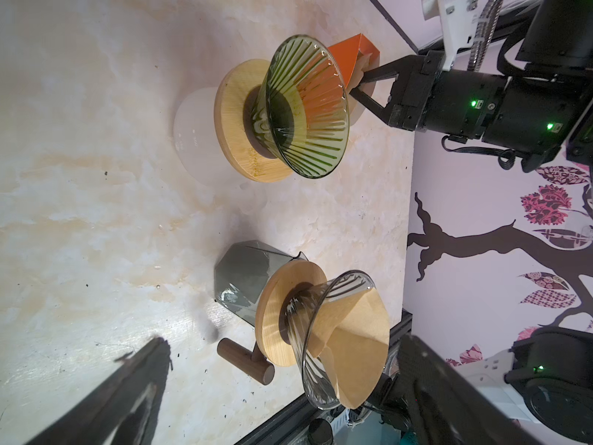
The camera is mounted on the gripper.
Depth reading at pixel (441, 122)?
about 25.8 centimetres
Along the viewing direction, how far away is pixel (287, 381)?
about 42.3 centimetres
Let me check the distance from pixel (548, 253) to pixel (139, 394).
about 80.9 centimetres
